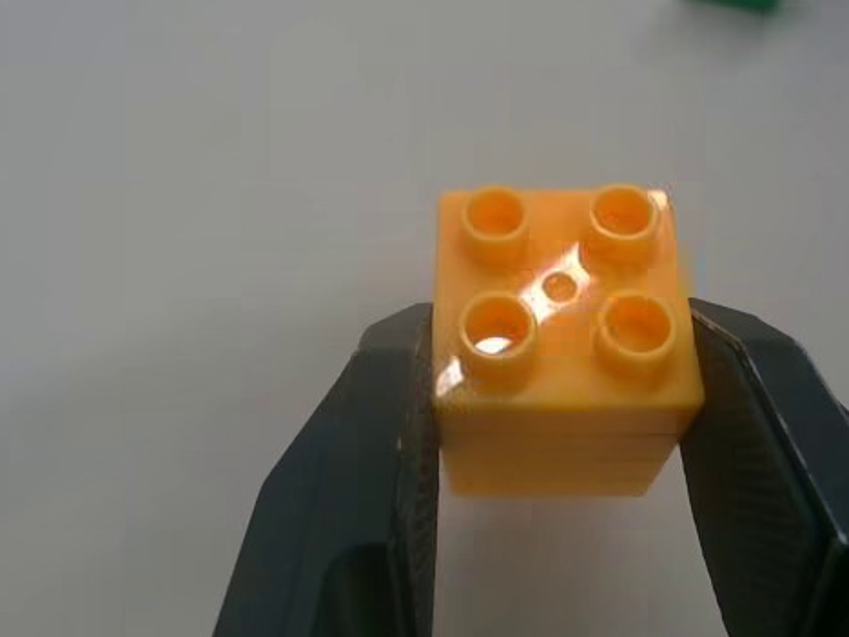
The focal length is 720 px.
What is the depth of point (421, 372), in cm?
8.2
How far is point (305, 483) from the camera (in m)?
0.06
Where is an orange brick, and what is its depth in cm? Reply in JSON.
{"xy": [565, 334], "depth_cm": 8.5}
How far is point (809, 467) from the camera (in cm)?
6.2
